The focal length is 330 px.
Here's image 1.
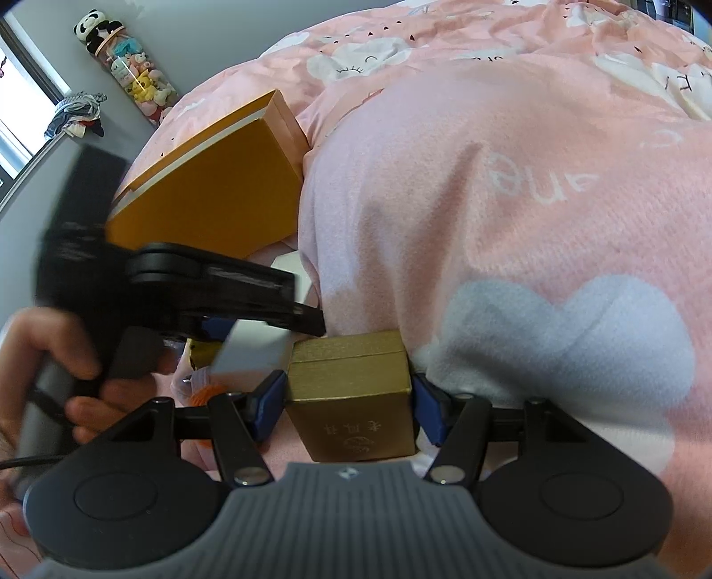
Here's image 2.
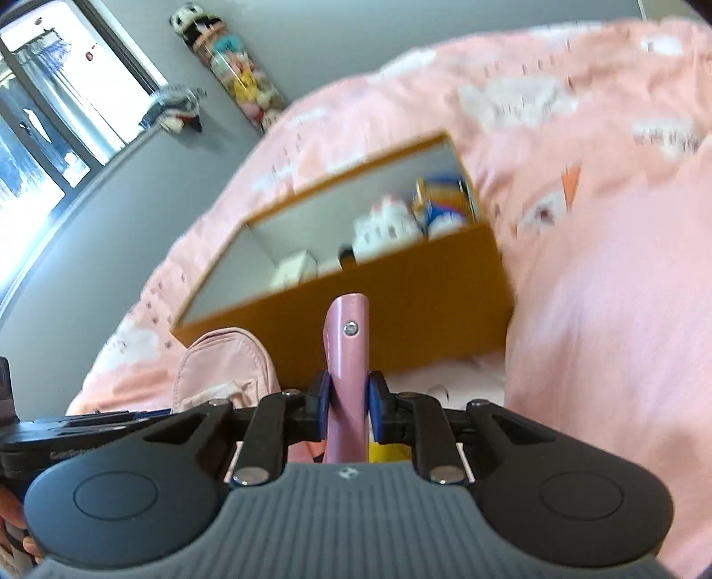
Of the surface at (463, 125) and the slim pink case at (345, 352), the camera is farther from the surface at (463, 125).
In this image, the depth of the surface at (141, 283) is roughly 136.6cm.
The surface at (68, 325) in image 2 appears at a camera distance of 105.1cm.
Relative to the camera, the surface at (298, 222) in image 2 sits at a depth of 45.4cm.
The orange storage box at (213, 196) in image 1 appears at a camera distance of 28.1cm.
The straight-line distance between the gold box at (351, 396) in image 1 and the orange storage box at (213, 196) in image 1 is 24.7cm.
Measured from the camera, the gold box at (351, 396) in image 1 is 11.6cm away.
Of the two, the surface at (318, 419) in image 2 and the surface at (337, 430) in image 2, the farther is the surface at (337, 430) in image 2.
